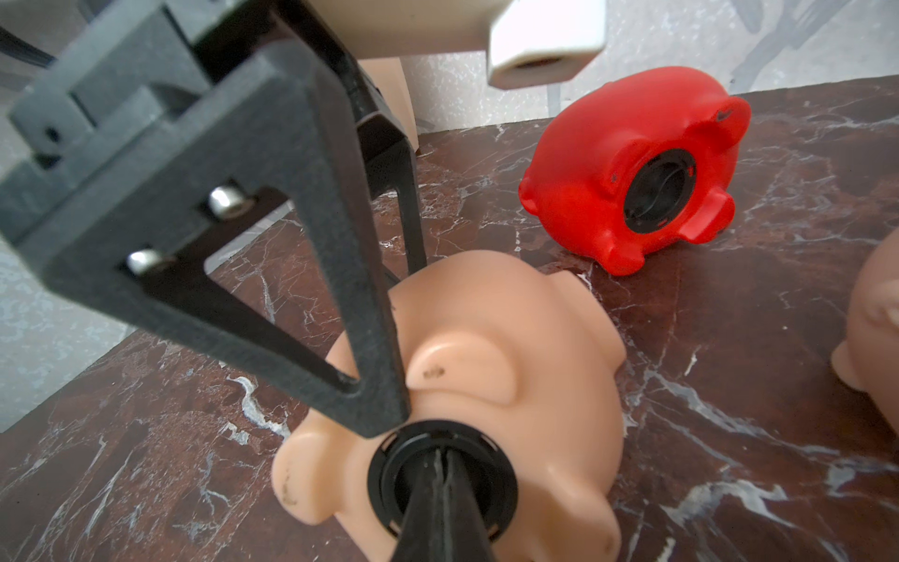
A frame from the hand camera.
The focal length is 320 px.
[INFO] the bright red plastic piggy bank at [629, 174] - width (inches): 4.4
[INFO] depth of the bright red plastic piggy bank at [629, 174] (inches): 6.4
